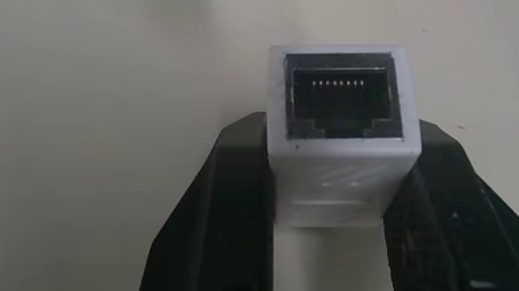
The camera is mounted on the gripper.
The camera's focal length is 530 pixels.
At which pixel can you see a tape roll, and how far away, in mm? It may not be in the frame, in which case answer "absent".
absent
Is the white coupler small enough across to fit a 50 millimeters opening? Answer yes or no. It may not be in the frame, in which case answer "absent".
Yes
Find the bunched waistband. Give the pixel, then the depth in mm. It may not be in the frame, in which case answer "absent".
absent
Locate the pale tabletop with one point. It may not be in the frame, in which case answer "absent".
<53, 25>
